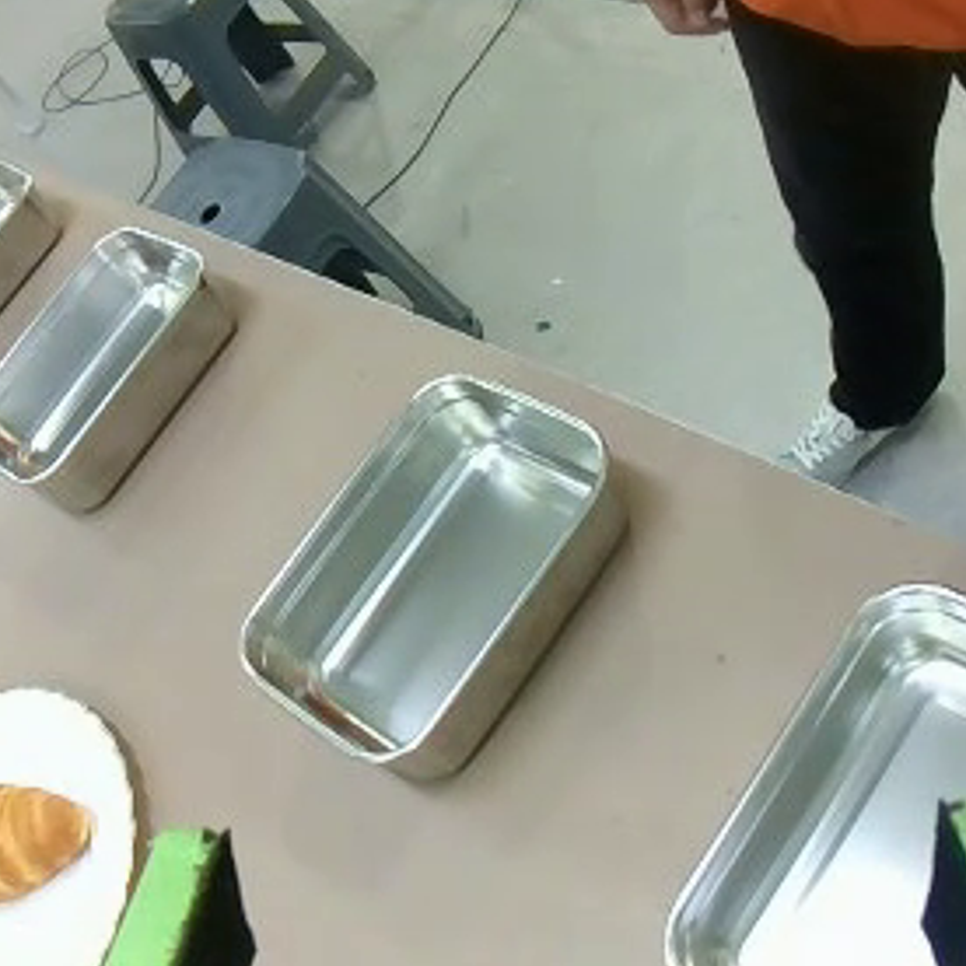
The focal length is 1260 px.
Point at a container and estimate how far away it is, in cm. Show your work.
Location: (397, 631)
Endpoints: (326, 734), (554, 411)
Size in the image = √((554 - 326)² + (734 - 411)²) = 395 px
Physical size ≈ 19.0 cm
Distance = focal length · physical size / size in the image = 1260 · 19.0 / 395 = 60.6 cm
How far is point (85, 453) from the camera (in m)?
0.74
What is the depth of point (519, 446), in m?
0.65
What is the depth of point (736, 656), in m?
0.55
